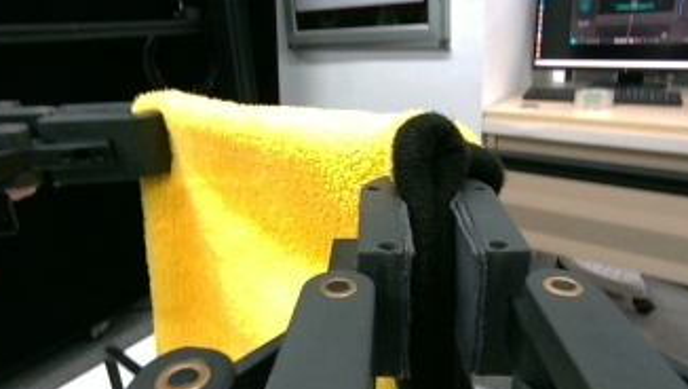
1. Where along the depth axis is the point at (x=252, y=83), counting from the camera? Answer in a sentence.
The camera is 1.50 m from the point at (x=252, y=83).
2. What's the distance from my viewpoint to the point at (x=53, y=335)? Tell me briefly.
Somewhere near 1.53 m.
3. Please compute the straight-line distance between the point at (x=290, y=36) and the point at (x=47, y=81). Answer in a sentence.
The distance is about 0.74 m.
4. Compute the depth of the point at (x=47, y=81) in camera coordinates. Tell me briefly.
Maybe 1.24 m.
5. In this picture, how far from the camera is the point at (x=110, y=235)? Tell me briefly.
Approximately 1.59 m.
